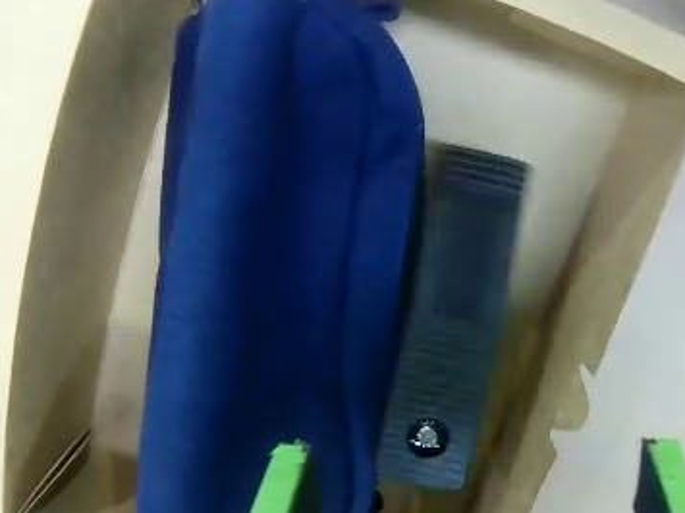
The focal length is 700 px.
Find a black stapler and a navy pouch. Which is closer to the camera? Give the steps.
Black stapler: at (454, 326), depth ≈ 25.2 cm
Navy pouch: at (284, 259), depth ≈ 22.3 cm
Compare the depths: 22.3 < 25.2
Answer: navy pouch
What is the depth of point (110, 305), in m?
0.282
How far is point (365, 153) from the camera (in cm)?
22.9
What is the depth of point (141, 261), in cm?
28.2
